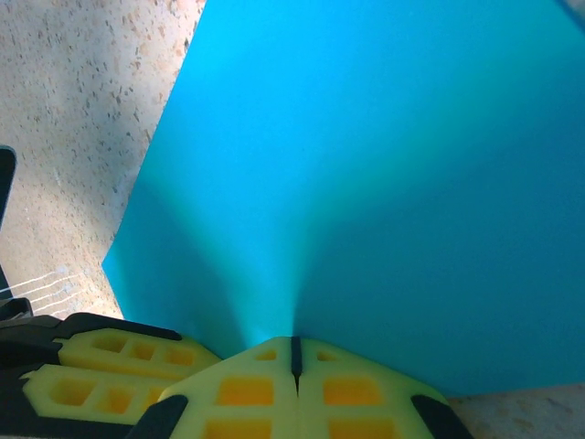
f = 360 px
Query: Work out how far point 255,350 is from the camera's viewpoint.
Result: Approximately 8.0 cm.
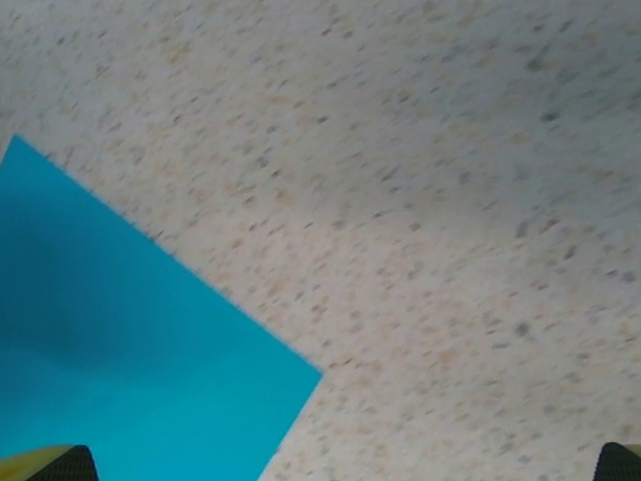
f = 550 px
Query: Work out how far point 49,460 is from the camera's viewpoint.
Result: Approximately 8.1 cm.
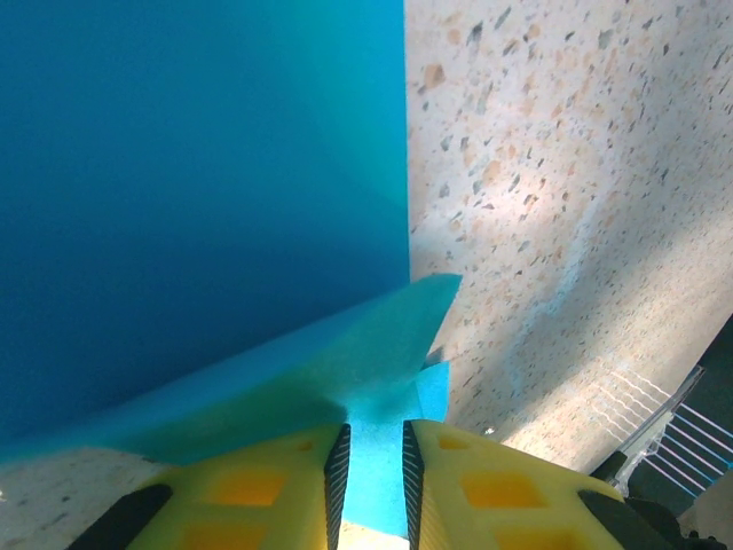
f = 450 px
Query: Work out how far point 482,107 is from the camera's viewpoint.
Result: Approximately 7.1 cm.
